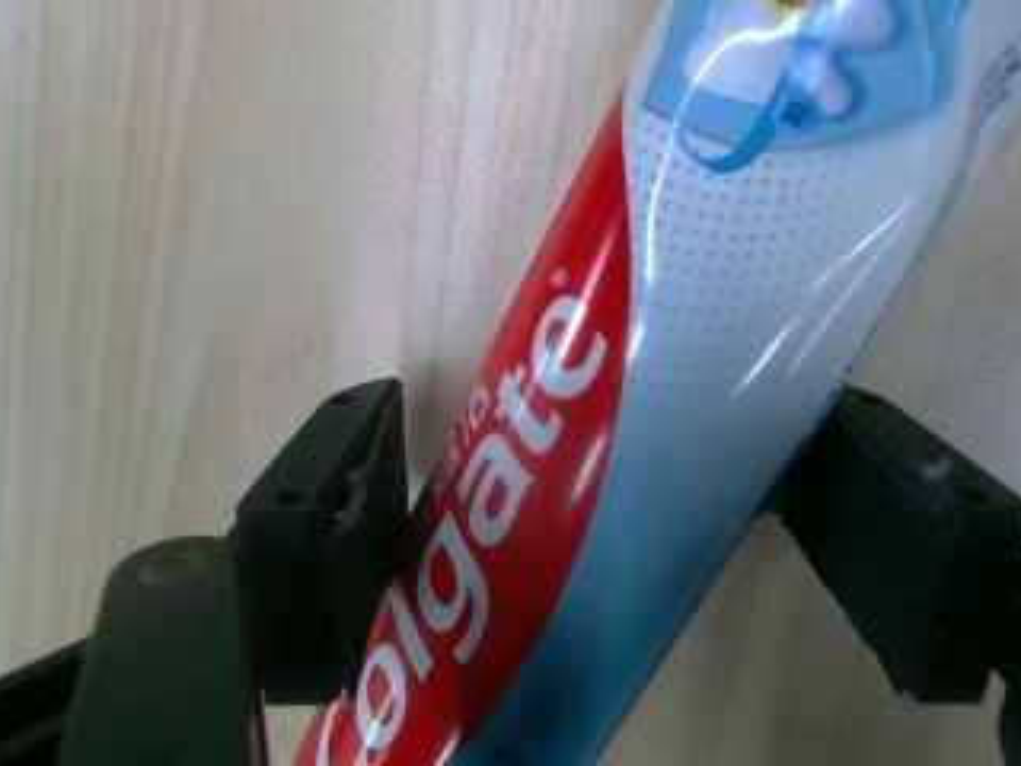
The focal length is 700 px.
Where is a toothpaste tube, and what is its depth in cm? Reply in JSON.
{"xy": [812, 116], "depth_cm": 7.4}
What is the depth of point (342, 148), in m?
0.11
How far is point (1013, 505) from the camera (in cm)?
6.3
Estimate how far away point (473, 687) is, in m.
0.08
